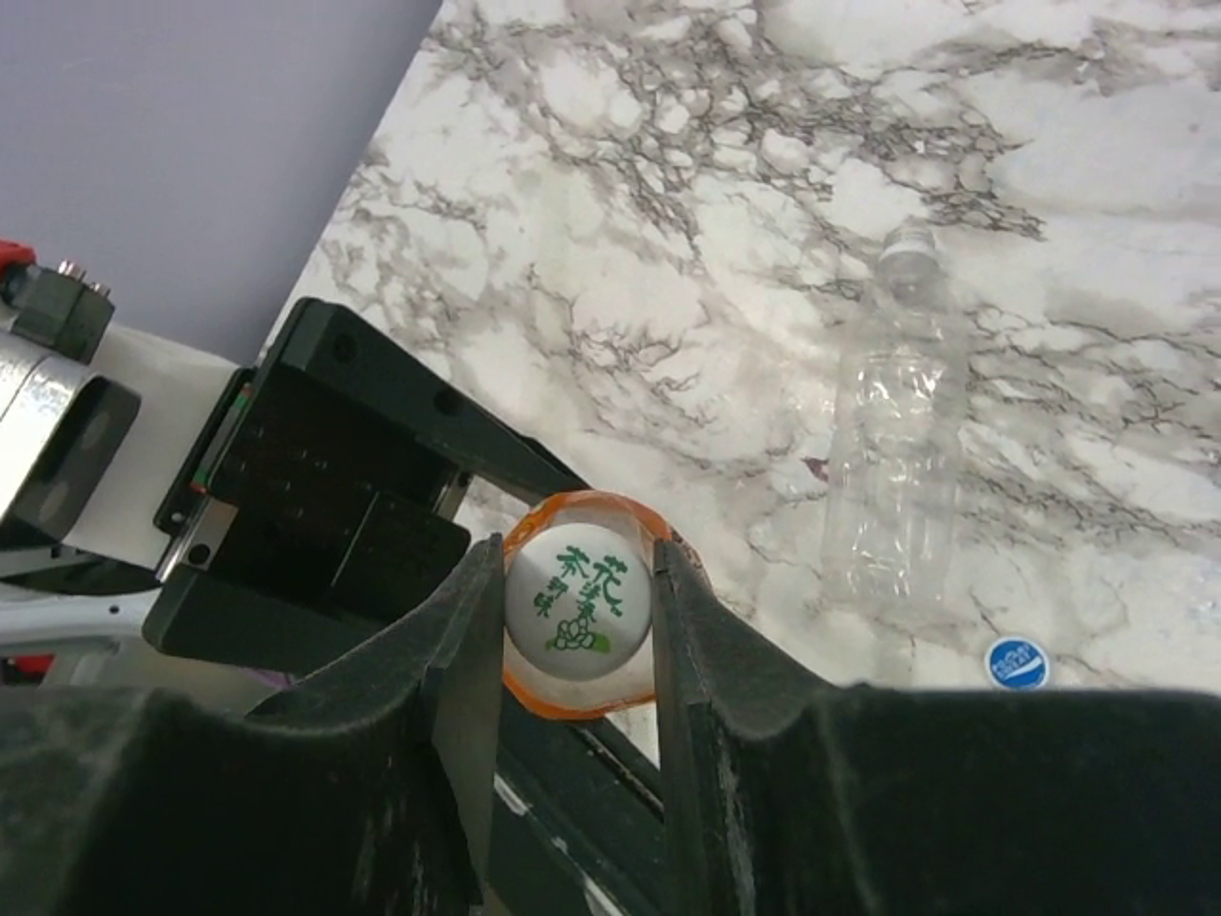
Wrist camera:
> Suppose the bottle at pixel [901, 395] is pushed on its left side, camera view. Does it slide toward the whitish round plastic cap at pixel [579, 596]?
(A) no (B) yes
A
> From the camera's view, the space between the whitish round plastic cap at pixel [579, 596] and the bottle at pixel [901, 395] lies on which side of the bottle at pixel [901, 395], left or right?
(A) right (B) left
B
